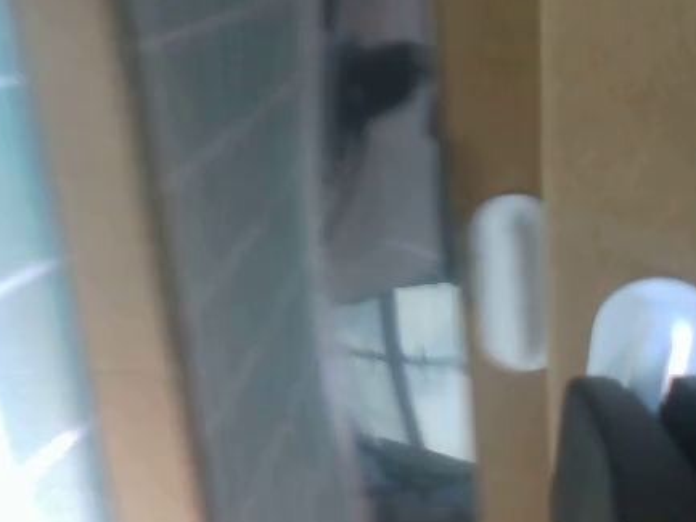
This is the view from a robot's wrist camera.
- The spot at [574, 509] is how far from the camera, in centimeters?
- 11.0 centimeters
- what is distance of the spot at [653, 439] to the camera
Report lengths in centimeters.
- 9.6 centimeters
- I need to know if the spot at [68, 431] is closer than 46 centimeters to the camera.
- Yes
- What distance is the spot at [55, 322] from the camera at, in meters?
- 0.259 meters
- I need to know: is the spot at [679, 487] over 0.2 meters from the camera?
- No
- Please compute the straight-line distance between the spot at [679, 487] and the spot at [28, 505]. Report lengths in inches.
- 8.0 inches
